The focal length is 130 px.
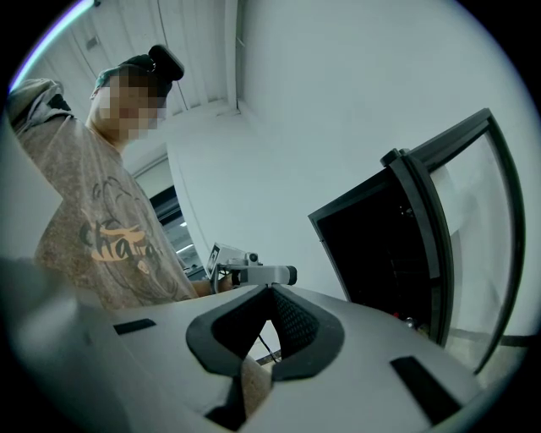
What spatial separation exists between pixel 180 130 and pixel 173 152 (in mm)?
355

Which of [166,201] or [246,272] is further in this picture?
[166,201]

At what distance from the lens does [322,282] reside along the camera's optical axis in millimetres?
1010

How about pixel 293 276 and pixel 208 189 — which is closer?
pixel 293 276

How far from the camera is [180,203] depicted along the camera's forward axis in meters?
1.00

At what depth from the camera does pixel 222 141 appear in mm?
1209

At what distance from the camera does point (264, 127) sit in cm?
114.1

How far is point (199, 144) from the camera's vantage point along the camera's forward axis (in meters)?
1.16

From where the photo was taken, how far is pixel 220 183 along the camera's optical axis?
3.592ft

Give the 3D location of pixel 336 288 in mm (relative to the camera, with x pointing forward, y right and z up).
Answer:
(1006, 597, -644)

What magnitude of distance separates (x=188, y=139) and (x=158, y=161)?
1.847 ft

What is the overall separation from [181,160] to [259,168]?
0.82 metres

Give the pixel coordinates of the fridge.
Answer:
(380, 245)

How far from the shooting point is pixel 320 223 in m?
0.44

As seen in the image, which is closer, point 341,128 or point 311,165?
point 341,128

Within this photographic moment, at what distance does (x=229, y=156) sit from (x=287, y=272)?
4.262ft

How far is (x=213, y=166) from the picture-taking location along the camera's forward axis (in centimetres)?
112.5

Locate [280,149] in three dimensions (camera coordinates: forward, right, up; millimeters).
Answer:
(1078, 88, 628)
